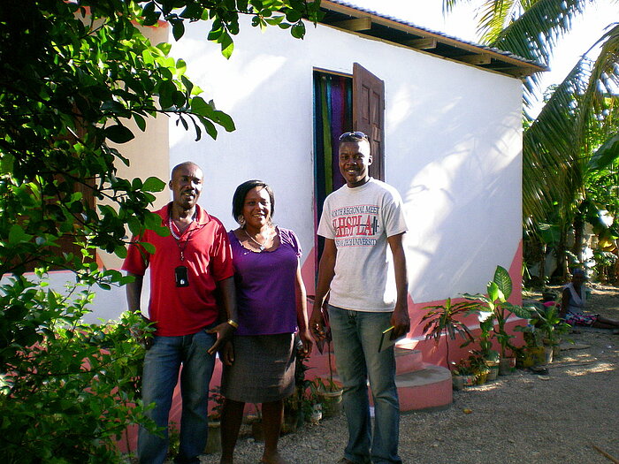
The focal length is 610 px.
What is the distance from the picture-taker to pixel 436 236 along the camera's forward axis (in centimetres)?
641

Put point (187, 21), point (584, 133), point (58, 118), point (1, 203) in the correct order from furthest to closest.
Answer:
point (584, 133)
point (187, 21)
point (1, 203)
point (58, 118)

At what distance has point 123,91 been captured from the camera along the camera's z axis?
1235 mm

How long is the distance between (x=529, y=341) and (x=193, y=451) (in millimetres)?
4729

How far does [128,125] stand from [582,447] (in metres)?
3.83

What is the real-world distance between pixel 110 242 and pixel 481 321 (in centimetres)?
542

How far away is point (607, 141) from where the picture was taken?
28.3ft

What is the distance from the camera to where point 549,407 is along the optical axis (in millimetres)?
5219

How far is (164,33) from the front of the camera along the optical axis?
14.1 ft

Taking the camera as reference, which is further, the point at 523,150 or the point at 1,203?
the point at 523,150

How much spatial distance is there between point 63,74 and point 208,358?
2304 millimetres

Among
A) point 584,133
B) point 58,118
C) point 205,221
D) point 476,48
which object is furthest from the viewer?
point 584,133

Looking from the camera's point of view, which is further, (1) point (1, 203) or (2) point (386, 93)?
(2) point (386, 93)

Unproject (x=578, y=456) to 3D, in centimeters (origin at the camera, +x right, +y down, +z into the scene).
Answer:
(181, 151, 411)

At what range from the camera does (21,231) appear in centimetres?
119

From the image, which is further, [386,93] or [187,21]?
[386,93]

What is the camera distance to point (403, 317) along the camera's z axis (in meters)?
3.29

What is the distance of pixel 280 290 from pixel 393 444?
1.05 metres

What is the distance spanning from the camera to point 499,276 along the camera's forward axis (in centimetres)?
661

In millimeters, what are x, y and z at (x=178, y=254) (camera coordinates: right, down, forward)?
(-693, 117, 3215)

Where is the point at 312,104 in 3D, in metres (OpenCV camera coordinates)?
(0.03, -1.11, 5.30)

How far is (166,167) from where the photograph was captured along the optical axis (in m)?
4.38

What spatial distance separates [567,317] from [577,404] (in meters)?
4.40
